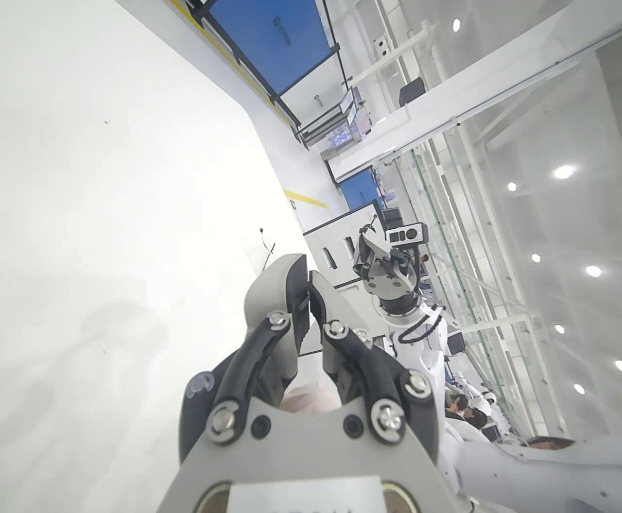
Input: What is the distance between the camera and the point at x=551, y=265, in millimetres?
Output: ~3001 mm
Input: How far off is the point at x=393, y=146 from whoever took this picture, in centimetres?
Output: ~287.3 cm
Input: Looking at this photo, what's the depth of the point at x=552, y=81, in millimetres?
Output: ~2368 mm
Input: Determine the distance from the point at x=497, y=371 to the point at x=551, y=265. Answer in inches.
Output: ~85.5 in
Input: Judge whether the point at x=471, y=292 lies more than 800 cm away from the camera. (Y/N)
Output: N
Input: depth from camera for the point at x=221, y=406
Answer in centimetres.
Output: ~6.1 cm
